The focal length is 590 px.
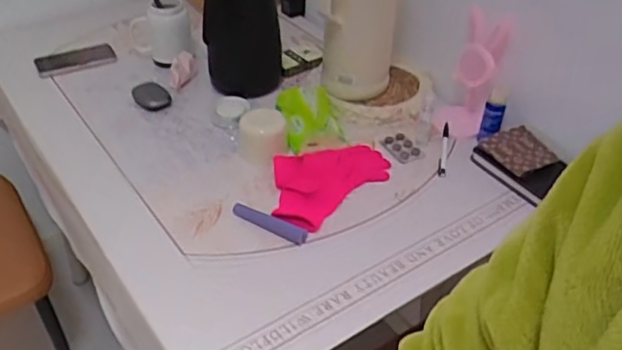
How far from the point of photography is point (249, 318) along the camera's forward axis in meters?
0.807

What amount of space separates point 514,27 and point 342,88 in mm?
347

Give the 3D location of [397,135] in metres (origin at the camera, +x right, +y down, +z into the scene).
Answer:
(0.152, -0.070, 1.066)

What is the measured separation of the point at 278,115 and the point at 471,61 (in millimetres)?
341

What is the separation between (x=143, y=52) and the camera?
49.55 inches

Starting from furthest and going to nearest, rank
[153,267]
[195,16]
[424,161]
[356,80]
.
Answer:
[195,16]
[356,80]
[424,161]
[153,267]

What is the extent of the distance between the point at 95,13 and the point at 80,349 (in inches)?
36.83

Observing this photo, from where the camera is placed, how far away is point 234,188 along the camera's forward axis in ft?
3.149

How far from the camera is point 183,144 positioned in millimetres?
1054

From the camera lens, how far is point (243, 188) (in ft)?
3.139

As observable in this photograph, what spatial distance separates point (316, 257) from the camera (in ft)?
2.849

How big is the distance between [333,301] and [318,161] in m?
0.285

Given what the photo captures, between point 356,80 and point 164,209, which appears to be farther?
point 356,80

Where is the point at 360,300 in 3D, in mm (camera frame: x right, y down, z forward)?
(66, 167, 786)

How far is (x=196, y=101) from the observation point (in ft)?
3.790

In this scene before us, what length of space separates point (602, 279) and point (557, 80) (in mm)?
815

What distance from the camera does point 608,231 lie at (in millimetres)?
212

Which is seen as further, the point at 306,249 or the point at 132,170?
the point at 132,170

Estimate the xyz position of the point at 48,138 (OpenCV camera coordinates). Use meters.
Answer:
(-0.464, -0.064, 1.036)

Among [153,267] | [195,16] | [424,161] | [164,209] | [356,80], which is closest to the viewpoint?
[153,267]

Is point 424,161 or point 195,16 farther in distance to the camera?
point 195,16

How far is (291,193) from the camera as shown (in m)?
0.920

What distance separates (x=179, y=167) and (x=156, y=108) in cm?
17.5
